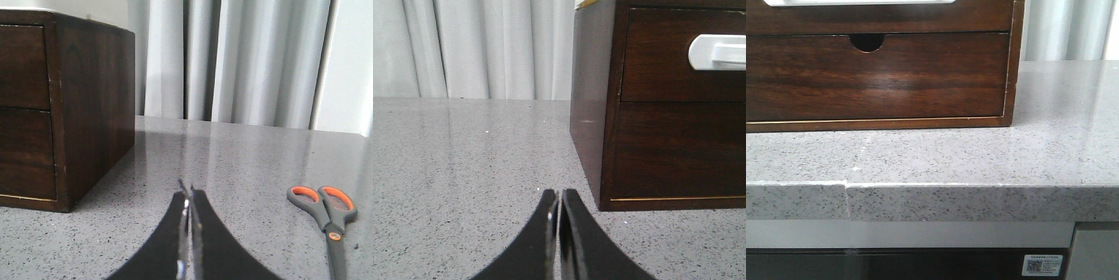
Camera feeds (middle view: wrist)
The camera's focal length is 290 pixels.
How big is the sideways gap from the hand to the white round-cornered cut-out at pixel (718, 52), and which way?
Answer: right: 13.7 centimeters
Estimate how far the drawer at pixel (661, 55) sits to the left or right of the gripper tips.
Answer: right: 9.2 centimeters
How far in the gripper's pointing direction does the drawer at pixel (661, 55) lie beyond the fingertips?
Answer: around 16.2 centimeters
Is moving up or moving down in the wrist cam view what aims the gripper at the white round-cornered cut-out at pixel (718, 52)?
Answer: up
